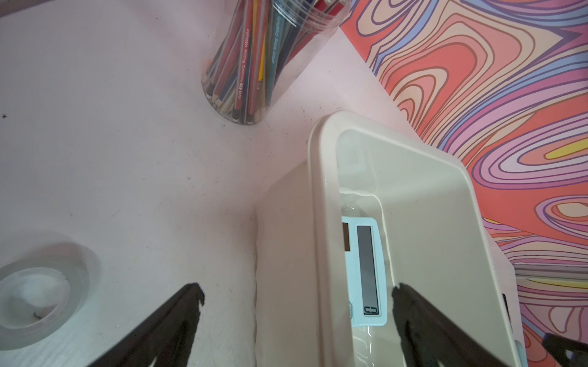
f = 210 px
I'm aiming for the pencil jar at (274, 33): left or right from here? Left
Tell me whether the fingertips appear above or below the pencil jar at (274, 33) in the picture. Below
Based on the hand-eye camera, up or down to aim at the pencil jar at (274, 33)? Up
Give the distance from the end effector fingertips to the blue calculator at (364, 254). 167 millimetres
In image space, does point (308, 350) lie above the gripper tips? No
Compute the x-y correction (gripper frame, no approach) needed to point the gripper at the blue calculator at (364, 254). 81 millimetres to the right; 92 millimetres down
